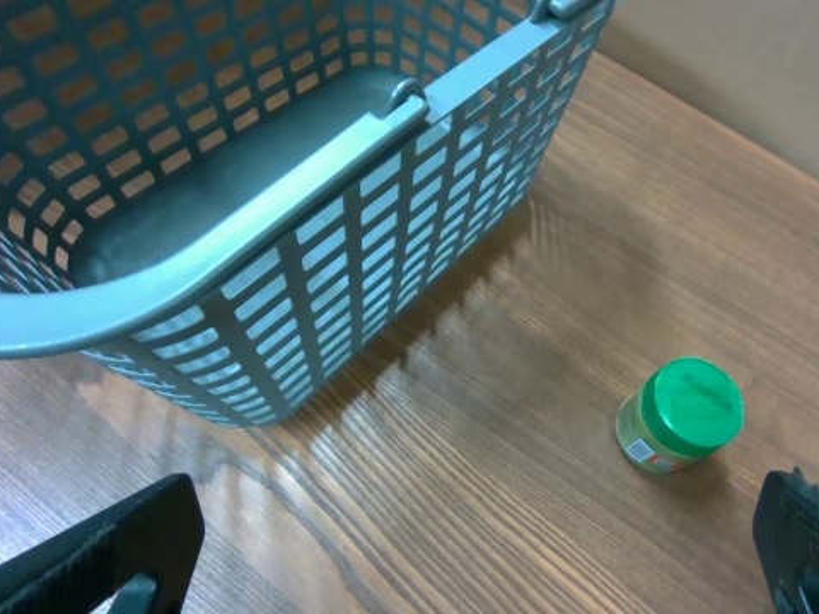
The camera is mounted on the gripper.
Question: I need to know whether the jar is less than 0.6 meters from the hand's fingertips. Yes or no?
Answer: yes

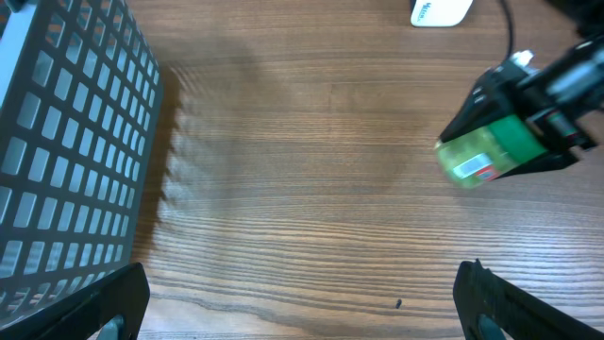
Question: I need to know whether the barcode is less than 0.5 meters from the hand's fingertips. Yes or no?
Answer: yes

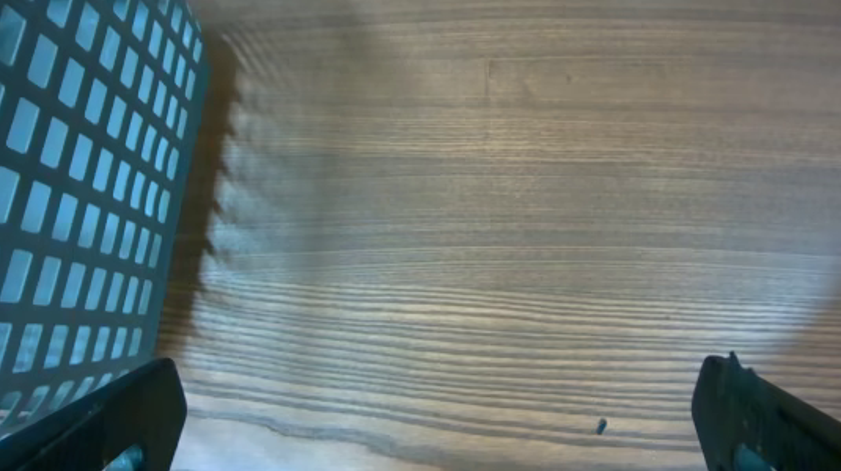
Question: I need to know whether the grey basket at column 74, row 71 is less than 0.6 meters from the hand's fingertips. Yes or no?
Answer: yes

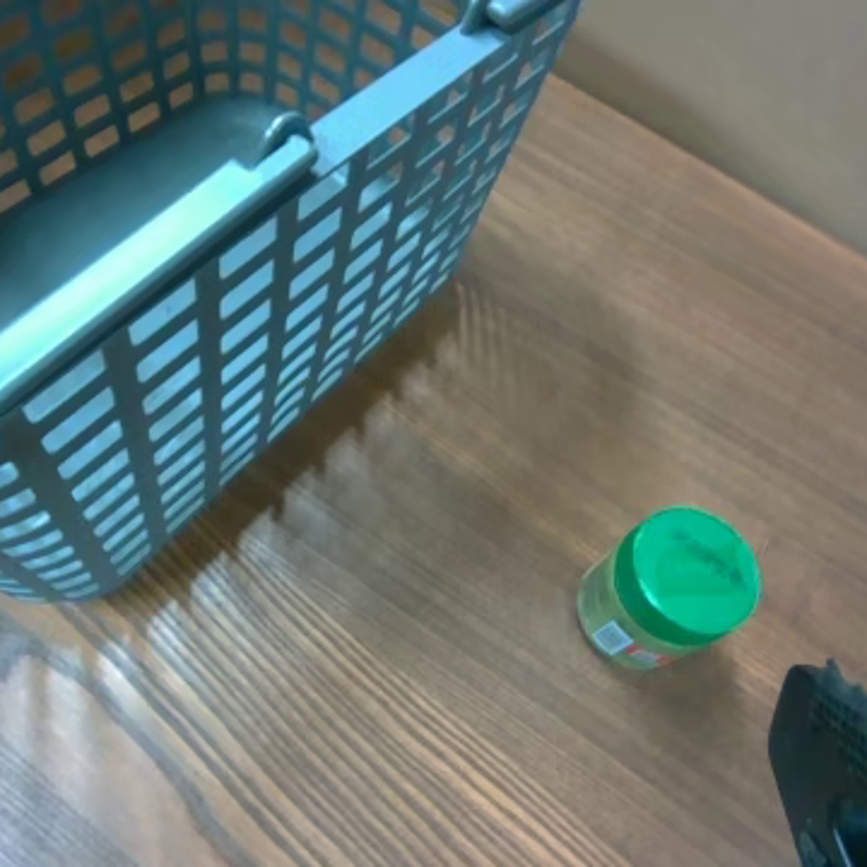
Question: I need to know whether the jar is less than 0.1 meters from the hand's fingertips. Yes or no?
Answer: no

